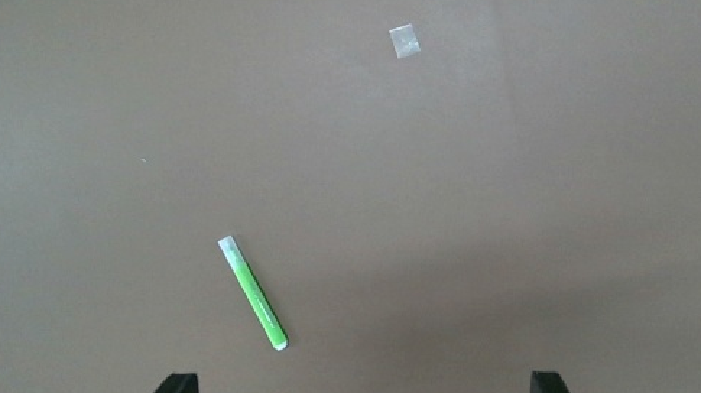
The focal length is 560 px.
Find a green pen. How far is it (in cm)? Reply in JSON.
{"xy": [253, 292], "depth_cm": 58.4}
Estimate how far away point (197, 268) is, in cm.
59.5
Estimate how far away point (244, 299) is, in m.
0.593
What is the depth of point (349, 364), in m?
0.591
